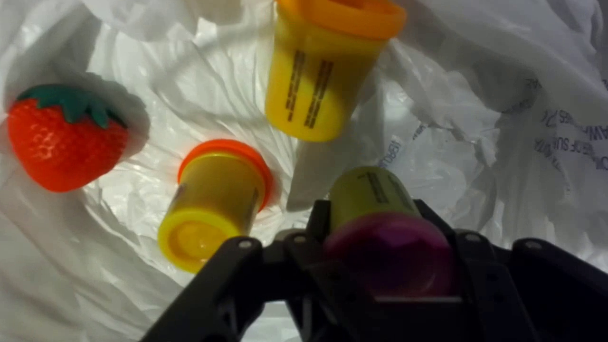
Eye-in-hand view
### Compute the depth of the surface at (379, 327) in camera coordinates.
Maybe 7.5 centimeters.

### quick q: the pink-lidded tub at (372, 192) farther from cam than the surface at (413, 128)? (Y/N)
N

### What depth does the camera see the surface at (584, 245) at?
Approximately 15.1 centimeters.

